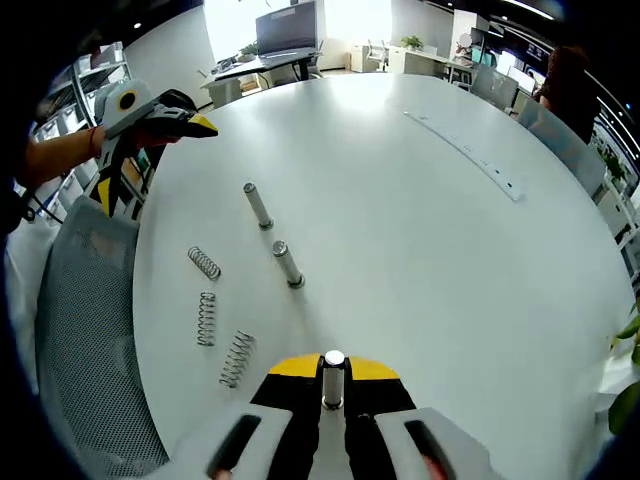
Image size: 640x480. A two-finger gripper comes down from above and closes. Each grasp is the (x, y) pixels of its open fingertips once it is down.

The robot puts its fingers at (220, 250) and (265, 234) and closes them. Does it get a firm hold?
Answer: No

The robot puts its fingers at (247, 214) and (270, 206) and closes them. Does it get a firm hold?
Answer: Yes

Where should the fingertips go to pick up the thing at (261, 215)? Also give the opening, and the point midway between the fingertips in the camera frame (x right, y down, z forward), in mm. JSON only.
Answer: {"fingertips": [[246, 204], [272, 212]], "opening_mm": 36, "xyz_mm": [-72, -49, 204]}

